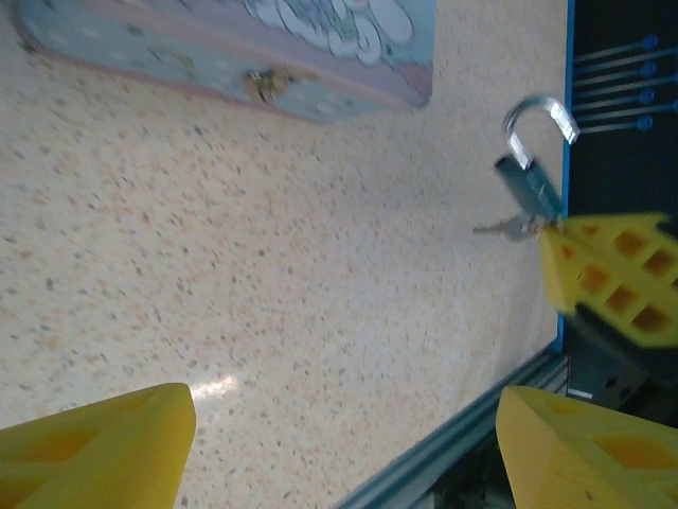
what's the side-to-side gap from the fingers to the key located at (528,225) Answer: Roughly 8.2 centimeters to the right for the key located at (528,225).
what's the side-to-side gap from the fingers to the pale blue cartoon-printed tin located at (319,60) Answer: Roughly 1.1 centimeters to the left for the pale blue cartoon-printed tin.
Depth to the key located at (528,225), please. Answer: Its depth is about 18.4 centimeters.
For pointing straight at the pale blue cartoon-printed tin, is the needed shift up or down in the camera frame? Answer: Go up.
